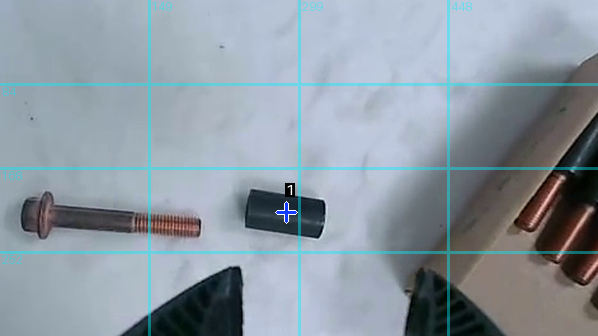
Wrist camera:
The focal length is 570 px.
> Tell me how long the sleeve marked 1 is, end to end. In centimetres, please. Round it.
It measures roughly 3 cm.
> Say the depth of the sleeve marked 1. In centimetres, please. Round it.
Approximately 25 cm.
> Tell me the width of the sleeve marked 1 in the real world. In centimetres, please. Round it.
About 2 cm.
